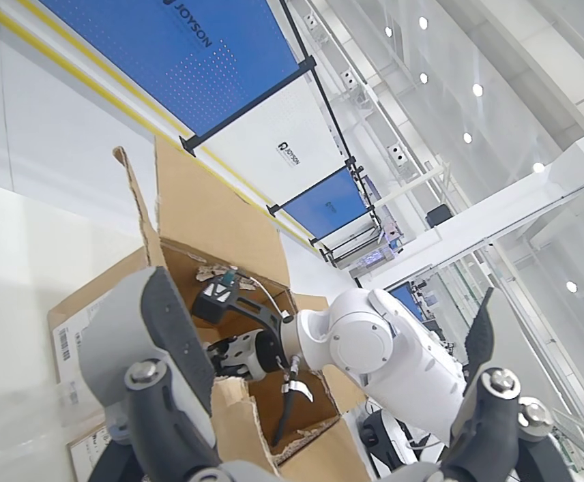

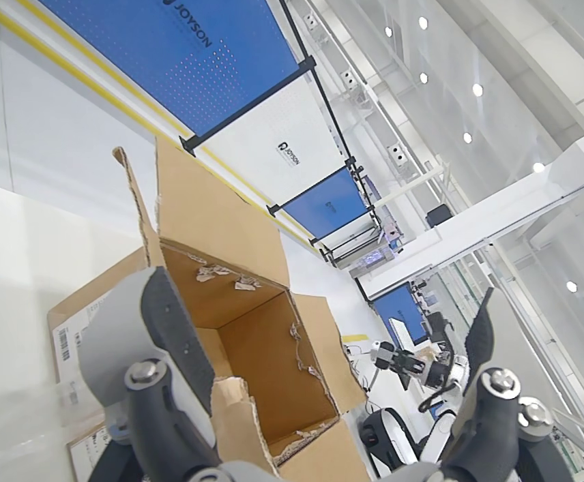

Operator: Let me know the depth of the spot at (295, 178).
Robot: Roughly 3.55m
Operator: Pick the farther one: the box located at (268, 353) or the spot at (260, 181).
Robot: The spot at (260, 181)
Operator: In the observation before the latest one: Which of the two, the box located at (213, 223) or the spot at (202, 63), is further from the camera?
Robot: The spot at (202, 63)
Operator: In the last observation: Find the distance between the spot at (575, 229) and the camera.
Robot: Roughly 5.47m
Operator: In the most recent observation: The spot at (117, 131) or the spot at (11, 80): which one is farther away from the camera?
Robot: The spot at (117, 131)
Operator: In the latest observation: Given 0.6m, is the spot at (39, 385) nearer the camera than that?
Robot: Yes
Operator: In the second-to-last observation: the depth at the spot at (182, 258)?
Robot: Roughly 0.38m
